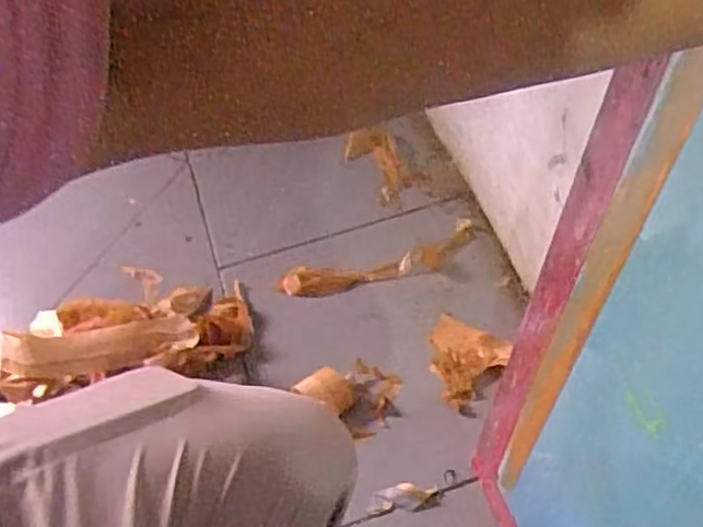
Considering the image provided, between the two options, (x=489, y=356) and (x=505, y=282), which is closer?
(x=489, y=356)

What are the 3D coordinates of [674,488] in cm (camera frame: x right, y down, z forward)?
(19.1, 13.2, 41.1)

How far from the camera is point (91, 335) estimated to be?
0.827 m

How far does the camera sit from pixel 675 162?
39.4cm

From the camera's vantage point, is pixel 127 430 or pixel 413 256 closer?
pixel 127 430

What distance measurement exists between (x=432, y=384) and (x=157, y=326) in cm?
31.7

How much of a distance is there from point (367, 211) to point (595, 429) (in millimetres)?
558

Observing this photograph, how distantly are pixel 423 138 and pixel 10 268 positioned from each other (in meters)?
0.580

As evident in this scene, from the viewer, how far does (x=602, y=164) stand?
1.465 feet

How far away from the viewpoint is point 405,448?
30.54 inches

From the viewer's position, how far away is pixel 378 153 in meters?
1.074

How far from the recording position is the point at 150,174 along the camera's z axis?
3.418 ft

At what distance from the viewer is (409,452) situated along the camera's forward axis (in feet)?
2.531

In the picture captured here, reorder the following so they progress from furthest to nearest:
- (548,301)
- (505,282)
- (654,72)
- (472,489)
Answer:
(505,282) > (472,489) > (548,301) > (654,72)

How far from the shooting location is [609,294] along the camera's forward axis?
0.472m

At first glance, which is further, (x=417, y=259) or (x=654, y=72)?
(x=417, y=259)

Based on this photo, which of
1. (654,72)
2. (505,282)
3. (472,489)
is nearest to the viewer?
(654,72)

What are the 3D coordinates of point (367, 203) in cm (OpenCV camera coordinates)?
(2.4, -8.0, 102.3)

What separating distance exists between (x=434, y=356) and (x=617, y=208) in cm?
44.7

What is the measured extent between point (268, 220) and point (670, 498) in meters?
0.711

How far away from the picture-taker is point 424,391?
2.712ft

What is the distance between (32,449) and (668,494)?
0.392 m

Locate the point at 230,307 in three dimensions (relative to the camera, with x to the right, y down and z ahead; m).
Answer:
(-0.147, 0.056, 0.912)
